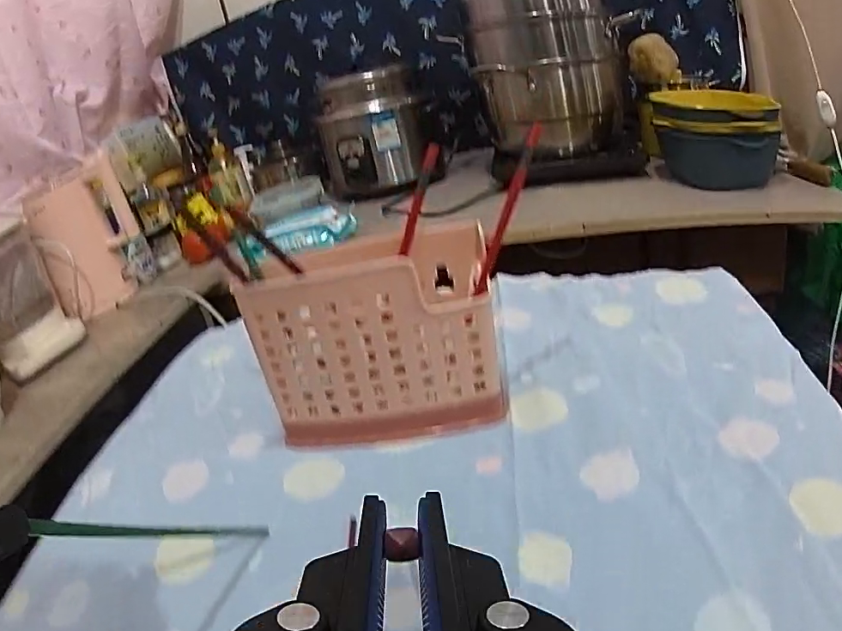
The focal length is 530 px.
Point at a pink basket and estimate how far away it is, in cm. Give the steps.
Pixel: (369, 348)
Edge pixels: (258, 359), (493, 320)
Span in the image = sqrt((493 - 258)**2 + (359 - 320)**2) = 238 px
Real span ~ 17.9 cm
Depth = focal length * real span / span in the image = 530 * 17.9 / 238 = 39.9 cm
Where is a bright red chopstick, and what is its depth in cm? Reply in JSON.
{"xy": [488, 267], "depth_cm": 38.7}
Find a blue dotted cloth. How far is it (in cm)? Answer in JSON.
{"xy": [669, 480], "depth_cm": 31.7}
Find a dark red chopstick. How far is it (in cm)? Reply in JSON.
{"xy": [408, 239], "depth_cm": 39.2}
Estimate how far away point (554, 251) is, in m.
0.771
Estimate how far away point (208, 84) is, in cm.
119.3
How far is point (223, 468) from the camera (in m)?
0.429
